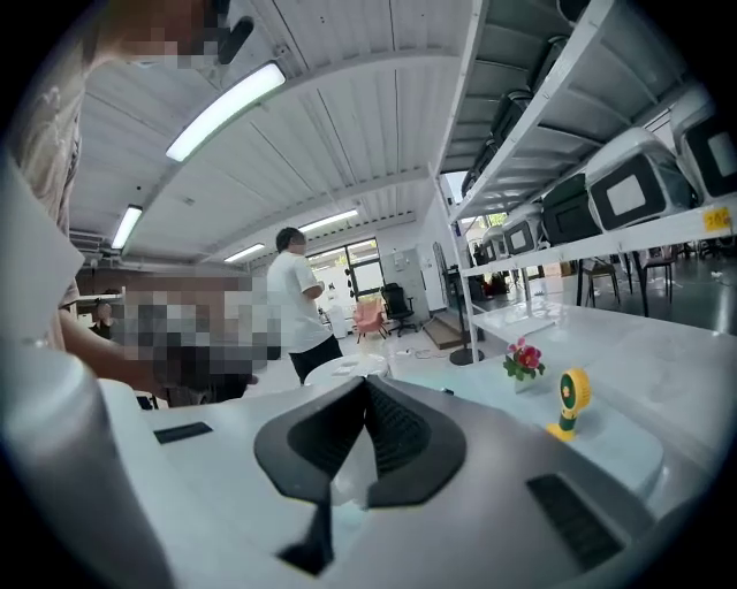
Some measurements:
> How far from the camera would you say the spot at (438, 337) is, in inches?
103.5
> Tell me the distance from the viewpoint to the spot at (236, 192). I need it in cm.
206.0
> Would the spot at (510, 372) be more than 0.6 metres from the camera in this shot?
Nope.
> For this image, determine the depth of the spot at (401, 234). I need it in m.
4.406
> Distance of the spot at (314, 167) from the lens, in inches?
83.4
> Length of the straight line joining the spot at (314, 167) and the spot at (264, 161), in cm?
70.3
